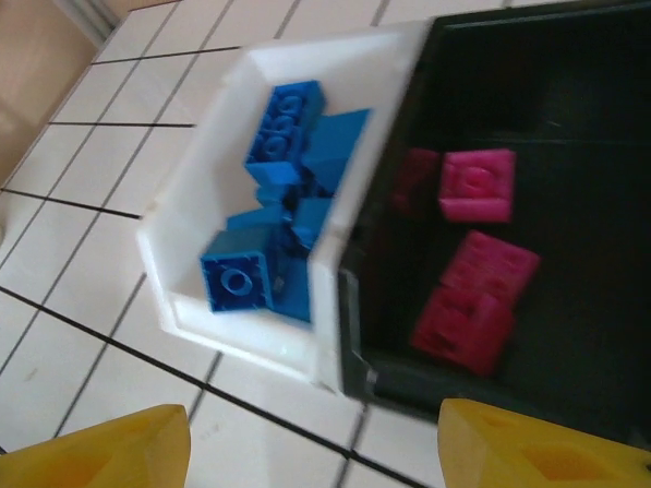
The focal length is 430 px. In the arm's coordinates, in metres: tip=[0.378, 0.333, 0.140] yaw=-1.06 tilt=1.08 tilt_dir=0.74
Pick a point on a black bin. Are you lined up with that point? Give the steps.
Black bin: at (564, 371)
Going straight down, the gripper lands at: (425, 484)
Error right in the picture ≈ 0.068 m
Error up in the picture ≈ 0.039 m
Picture right, in the arm's axes = (cos(yaw), sin(yaw)) = (cos(-1.06), sin(-1.06)) = (0.489, -0.872)
Picture up, in the arm's axes = (-sin(yaw), cos(yaw)) = (0.872, 0.489)
Move = error right · picture right + error up · picture up = 0.068 · (0.489, -0.872) + 0.039 · (0.872, 0.489) = (0.067, -0.040) m
Target = tip + move = (0.378, 0.333) + (0.067, -0.040) = (0.445, 0.293) m
Length of the move = √(0.067² + (-0.040)²) = 0.078 m
Lined up (within 0.02 m)? 0.078 ≥ 0.02, so no
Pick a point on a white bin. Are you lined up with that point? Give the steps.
White bin: at (269, 328)
Going straight down, the gripper lands at: (425, 484)
Error right in the picture ≈ -0.053 m
Error up in the picture ≈ 0.067 m
Picture right, in the arm's axes = (cos(yaw), sin(yaw)) = (cos(-1.06), sin(-1.06)) = (0.489, -0.872)
Picture up, in the arm's axes = (-sin(yaw), cos(yaw)) = (0.872, 0.489)
Move = error right · picture right + error up · picture up = -0.053 · (0.489, -0.872) + 0.067 · (0.872, 0.489) = (0.033, 0.079) m
Target = tip + move = (0.378, 0.333) + (0.033, 0.079) = (0.411, 0.412) m
Length of the move = √(0.033² + 0.079²) = 0.086 m
Lined up (within 0.02 m)? 0.086 ≥ 0.02, so no
